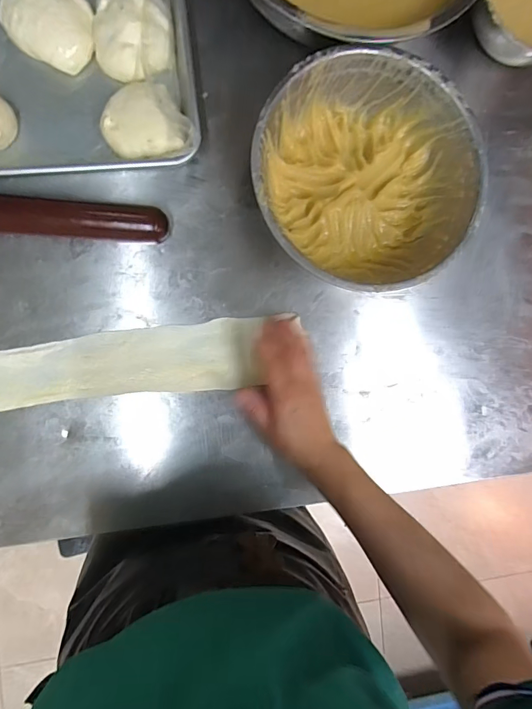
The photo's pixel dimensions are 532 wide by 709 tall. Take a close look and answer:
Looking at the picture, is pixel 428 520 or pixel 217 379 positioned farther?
pixel 428 520

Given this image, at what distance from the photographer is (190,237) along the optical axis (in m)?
0.469

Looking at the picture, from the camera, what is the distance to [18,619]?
1231mm

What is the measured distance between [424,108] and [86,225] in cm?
40.3

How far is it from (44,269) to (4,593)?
1.265 meters

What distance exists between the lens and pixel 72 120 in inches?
17.78

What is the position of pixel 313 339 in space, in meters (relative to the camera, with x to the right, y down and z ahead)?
(0.058, -0.018, 0.494)

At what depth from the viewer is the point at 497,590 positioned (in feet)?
4.877

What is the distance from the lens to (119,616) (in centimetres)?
37.2

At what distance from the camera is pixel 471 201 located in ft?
1.506

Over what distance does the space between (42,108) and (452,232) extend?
0.475 metres

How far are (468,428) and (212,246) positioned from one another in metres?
0.391

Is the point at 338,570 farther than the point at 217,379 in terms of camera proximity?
Yes

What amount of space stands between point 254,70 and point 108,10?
0.545ft

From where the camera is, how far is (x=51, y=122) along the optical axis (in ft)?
1.467

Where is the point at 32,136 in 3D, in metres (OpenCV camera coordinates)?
(-0.254, -0.238, 0.443)

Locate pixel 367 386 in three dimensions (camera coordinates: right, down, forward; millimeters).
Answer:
(125, 39, 503)

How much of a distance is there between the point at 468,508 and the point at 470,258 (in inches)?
49.91

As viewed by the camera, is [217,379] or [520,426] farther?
[520,426]

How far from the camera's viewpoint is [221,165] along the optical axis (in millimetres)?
477

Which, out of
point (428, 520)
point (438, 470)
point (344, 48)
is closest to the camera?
point (344, 48)

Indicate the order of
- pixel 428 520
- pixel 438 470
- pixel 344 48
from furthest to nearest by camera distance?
pixel 428 520
pixel 438 470
pixel 344 48

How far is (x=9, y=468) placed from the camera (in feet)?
1.452
